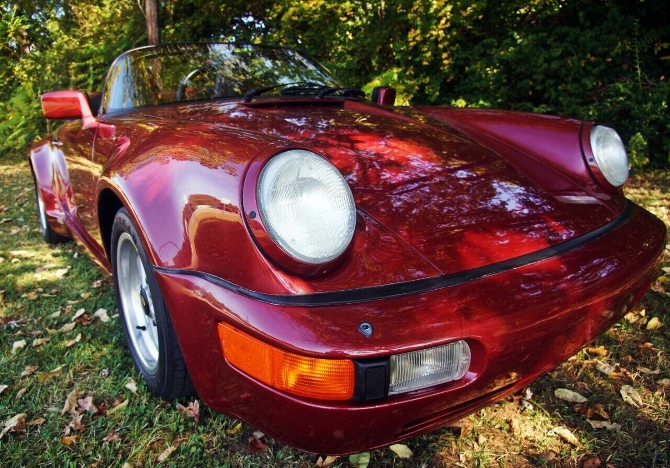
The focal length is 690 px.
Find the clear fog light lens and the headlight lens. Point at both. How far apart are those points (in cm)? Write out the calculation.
Clear fog light lens: pixel (428, 367), depth ≈ 133.3 cm
Headlight lens: pixel (305, 205), depth ≈ 139.2 cm
Offset in the image plane ≈ 39.7 cm
Depth offset = 139.2 − 133.3 = 5.9 cm
Total distance = √(offset in the image plane² + depth offset²) = √(39.7² + 5.9²) = 40.1 cm
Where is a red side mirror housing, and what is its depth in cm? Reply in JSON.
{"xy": [72, 109], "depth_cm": 250.8}
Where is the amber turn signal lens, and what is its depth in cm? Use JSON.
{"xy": [287, 367], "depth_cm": 131.2}
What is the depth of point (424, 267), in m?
1.455
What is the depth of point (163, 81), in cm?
238.5
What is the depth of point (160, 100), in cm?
235.1
